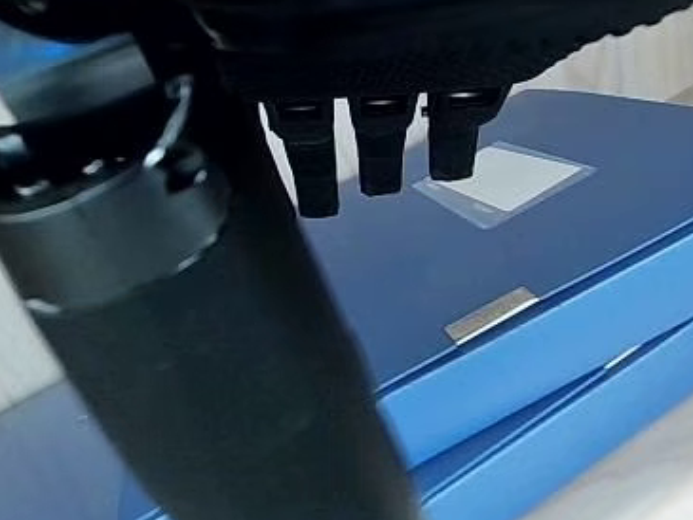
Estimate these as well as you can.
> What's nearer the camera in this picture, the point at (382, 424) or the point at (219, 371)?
point at (219, 371)
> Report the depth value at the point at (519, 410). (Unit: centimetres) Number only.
20.9
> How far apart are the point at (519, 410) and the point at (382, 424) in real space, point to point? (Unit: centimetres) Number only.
11.5
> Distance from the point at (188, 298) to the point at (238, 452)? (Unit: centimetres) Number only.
2.7
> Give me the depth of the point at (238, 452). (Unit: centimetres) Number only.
8.1
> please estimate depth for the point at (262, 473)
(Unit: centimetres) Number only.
8.8
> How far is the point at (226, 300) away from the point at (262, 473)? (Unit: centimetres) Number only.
3.3
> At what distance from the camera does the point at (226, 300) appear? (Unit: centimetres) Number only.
7.0
